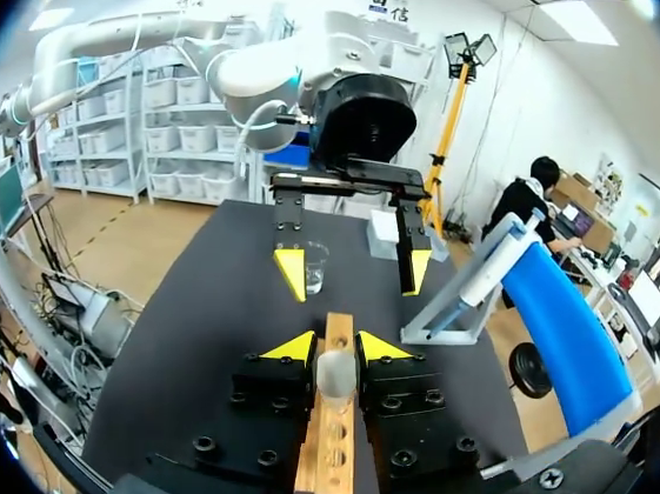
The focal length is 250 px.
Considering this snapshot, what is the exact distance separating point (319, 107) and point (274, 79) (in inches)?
5.03

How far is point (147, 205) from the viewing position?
197.8cm

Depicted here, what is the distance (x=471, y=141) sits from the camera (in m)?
2.047

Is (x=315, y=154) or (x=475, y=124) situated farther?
(x=475, y=124)

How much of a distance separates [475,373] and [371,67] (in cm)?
49.8

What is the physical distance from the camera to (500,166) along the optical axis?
7.084 ft

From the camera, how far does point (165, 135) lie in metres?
1.615

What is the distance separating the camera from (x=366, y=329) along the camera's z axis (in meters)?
0.421

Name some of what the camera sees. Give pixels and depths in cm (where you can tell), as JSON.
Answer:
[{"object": "rack", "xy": [330, 438], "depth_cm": 19.5}, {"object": "stopper", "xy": [335, 371]}]

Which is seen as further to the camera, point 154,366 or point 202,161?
point 202,161

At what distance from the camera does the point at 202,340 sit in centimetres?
34.6

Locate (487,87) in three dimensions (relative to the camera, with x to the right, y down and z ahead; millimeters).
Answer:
(1534, -1566, 1691)

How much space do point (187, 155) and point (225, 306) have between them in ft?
6.213

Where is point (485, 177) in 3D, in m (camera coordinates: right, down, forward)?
(1.684, -0.761, 2.244)

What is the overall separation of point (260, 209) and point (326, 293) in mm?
363

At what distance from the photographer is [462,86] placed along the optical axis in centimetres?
128.2

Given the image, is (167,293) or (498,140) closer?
(167,293)

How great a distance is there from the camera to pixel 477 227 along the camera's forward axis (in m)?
2.363
